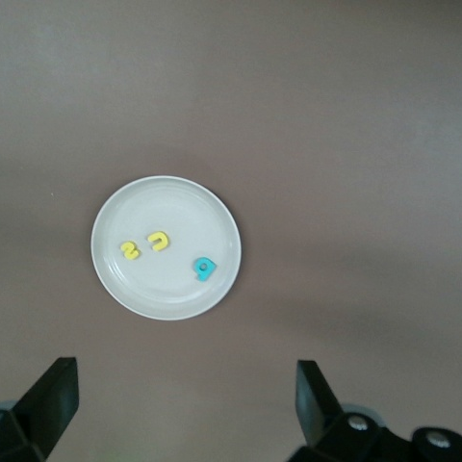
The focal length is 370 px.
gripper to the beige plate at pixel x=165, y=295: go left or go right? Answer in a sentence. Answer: Aligning the TCP with the beige plate at pixel x=165, y=295 requires a shift to the left.
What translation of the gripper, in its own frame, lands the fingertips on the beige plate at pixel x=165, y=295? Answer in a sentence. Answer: The fingertips will meet the beige plate at pixel x=165, y=295 after a gripper-frame move of 2.2 inches left, 2.8 inches down and 14.2 inches forward.
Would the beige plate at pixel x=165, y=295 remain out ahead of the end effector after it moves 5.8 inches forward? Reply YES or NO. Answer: YES.
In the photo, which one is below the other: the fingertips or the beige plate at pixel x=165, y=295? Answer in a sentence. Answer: The fingertips appear below the beige plate at pixel x=165, y=295 in the photo.
